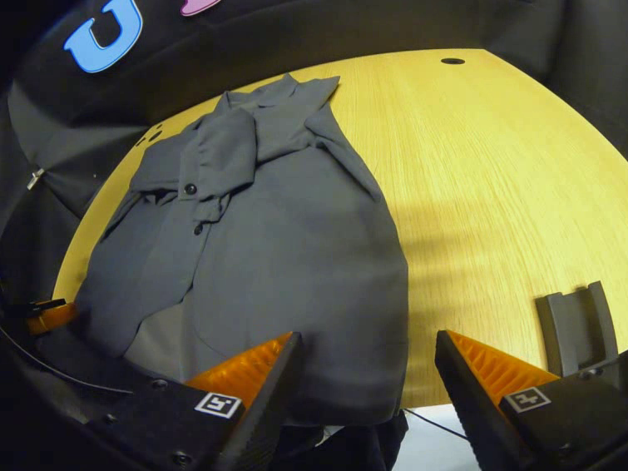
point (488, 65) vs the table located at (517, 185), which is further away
point (488, 65)

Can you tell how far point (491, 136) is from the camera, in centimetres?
about 24 cm

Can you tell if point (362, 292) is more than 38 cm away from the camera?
no

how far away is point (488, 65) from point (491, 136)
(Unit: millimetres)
about 336 mm

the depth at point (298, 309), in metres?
about 0.20 m

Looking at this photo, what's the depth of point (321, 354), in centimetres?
about 17 cm

